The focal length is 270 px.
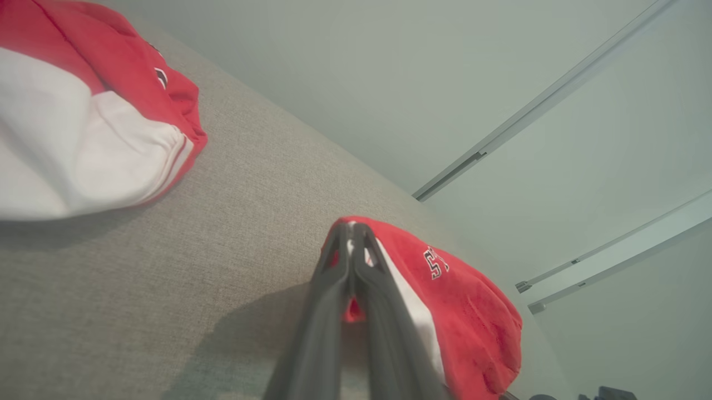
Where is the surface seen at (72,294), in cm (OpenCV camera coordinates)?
(-12.8, 4.7, 11.8)

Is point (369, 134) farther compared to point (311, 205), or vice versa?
point (369, 134)

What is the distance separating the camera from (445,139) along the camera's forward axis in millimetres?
782

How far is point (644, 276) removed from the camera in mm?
980

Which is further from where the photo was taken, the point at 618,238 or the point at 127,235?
the point at 618,238

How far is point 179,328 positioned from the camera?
13.9cm

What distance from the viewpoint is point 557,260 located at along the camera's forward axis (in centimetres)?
116.4

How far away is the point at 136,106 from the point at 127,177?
0.173ft

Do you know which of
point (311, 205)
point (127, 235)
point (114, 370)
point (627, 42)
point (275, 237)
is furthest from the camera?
point (627, 42)

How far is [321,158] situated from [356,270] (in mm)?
285

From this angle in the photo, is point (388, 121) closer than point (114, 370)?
No

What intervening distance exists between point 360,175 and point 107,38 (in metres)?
0.301

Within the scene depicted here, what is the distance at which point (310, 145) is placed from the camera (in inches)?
14.22

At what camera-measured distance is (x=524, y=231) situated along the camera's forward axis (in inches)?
41.05

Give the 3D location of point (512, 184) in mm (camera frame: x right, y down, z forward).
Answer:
(522, -29, 897)

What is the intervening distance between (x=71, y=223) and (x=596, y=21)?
93.6 cm

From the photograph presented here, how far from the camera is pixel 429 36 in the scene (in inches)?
23.12

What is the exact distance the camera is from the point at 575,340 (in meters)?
1.067

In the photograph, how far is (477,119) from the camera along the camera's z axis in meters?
0.748

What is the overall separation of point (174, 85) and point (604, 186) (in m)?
1.230

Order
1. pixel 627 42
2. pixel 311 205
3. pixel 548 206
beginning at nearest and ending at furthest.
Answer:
1. pixel 311 205
2. pixel 627 42
3. pixel 548 206

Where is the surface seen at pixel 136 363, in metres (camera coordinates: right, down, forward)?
(-0.100, 0.079, 0.120)

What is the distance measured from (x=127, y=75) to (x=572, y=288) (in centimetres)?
153.2
